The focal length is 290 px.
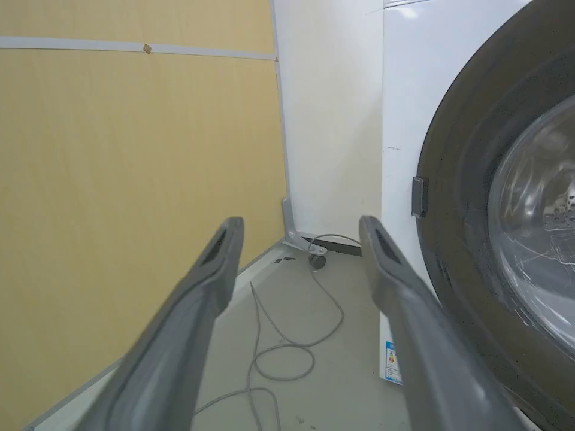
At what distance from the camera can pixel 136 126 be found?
68.7cm

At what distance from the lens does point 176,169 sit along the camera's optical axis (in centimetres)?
79.2

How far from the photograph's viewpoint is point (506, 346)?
1.410 feet

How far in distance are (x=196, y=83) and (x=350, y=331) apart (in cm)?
81.1

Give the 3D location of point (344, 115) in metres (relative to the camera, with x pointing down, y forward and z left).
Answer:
(-0.353, 1.007, -0.198)

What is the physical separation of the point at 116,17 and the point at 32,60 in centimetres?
19.7

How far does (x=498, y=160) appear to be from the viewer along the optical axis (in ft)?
1.261

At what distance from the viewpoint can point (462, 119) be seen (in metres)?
0.357

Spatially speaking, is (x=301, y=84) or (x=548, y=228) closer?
(x=548, y=228)

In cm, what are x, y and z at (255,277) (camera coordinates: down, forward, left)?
(24.0, 115.4, 12.5)

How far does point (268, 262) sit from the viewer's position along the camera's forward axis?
1213mm

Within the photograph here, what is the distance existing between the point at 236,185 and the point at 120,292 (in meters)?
0.449

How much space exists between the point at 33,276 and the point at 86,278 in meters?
0.098

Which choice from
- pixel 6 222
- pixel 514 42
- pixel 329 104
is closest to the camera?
pixel 514 42

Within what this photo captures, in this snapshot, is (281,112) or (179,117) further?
(281,112)

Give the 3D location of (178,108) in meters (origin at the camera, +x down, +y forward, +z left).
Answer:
(-0.277, 0.765, 0.282)

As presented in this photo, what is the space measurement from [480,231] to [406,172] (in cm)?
14.3

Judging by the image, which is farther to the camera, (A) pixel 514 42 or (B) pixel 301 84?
(B) pixel 301 84

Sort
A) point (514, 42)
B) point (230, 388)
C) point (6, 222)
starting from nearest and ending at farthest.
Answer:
point (514, 42) < point (6, 222) < point (230, 388)

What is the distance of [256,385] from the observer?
72.8cm

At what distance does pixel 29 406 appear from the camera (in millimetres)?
586

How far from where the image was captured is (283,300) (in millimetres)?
1018

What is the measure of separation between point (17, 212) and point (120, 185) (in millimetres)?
191
